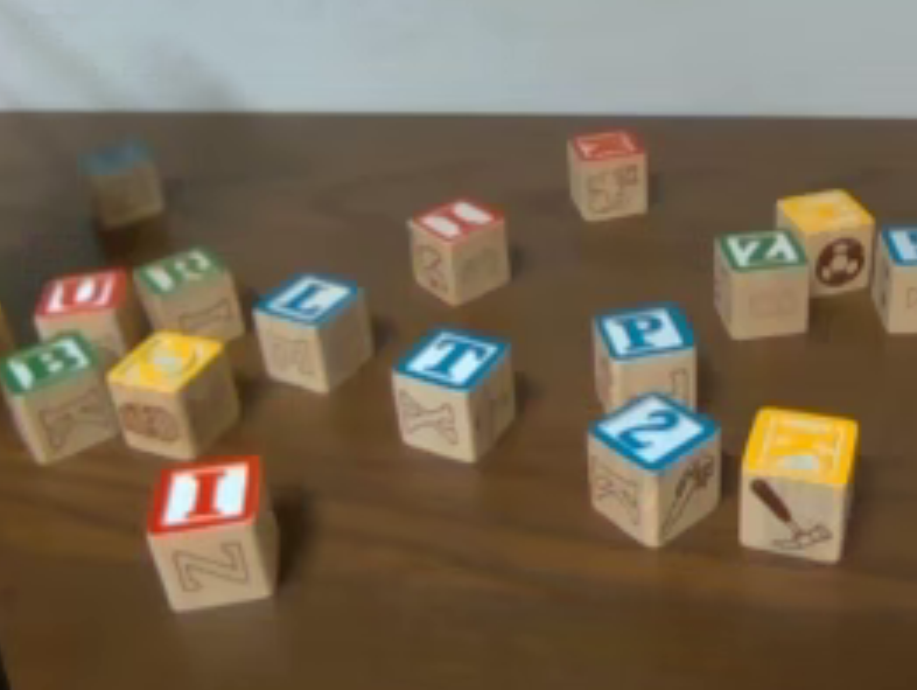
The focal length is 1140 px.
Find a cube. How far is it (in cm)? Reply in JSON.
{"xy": [656, 443], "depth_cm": 33.6}
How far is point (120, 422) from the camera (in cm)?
38.9
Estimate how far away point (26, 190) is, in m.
0.59
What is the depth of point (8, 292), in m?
0.50
